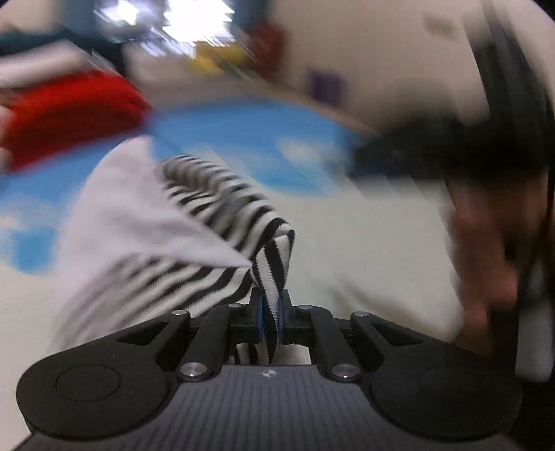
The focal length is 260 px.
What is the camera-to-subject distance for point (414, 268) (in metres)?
0.383

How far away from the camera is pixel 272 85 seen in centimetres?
150.2

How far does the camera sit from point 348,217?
48.2cm

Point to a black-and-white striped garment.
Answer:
(222, 222)

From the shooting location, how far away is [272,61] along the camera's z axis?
4.522ft

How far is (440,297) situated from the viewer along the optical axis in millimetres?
335

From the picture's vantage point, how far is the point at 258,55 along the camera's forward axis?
1.410 meters

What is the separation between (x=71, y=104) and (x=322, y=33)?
153.1 cm

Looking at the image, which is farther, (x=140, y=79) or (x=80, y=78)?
(x=140, y=79)

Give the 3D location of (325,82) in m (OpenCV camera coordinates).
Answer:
(0.321, -0.895, 1.353)

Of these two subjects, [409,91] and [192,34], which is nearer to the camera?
[409,91]

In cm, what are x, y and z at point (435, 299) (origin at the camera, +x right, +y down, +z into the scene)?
(25.1, 10.5, 33.1)

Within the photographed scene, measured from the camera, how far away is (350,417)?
4.3cm

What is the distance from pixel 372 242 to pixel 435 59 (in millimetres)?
1183

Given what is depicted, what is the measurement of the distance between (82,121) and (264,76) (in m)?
1.180

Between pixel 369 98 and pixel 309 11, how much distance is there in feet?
2.414

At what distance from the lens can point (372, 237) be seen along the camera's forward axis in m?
0.438

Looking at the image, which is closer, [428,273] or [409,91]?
[428,273]
